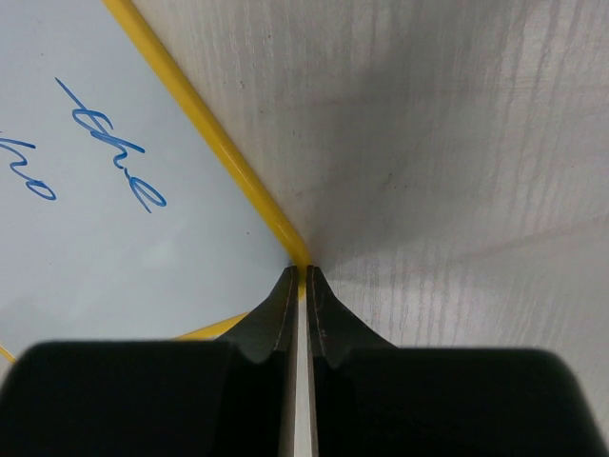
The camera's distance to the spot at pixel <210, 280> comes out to 17 cm.
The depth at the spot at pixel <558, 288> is 13 cm.
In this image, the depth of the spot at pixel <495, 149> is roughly 11 cm.
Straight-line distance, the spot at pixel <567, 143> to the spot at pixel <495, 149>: 2 cm.
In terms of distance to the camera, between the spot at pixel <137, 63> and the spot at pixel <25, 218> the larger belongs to the spot at pixel <25, 218>.
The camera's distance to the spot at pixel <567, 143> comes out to 10 cm.
